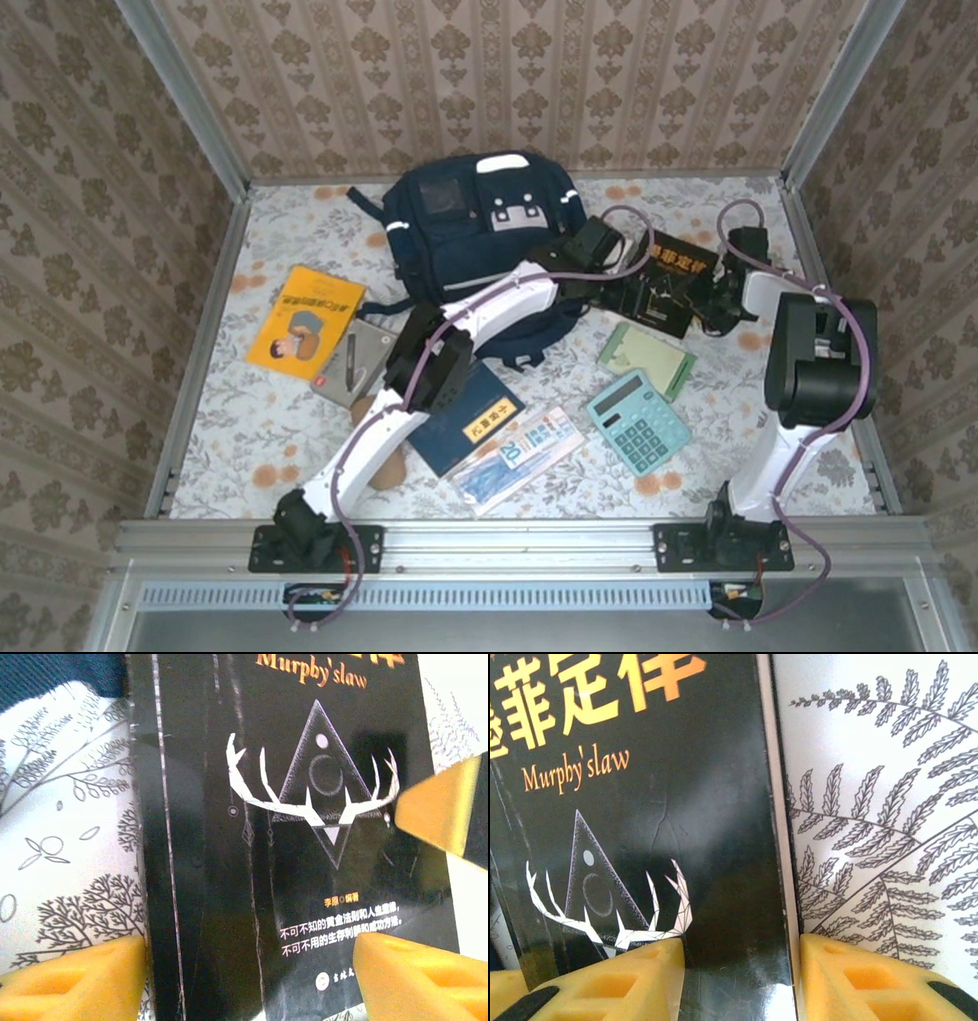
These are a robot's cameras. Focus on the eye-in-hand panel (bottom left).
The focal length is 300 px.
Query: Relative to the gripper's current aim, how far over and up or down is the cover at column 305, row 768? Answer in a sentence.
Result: You point straight at the cover at column 305, row 768 after moving 2.1cm to the right and 4.6cm up.
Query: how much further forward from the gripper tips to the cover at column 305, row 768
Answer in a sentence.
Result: The approach depth from the fingertips to the cover at column 305, row 768 is about 4.4cm.
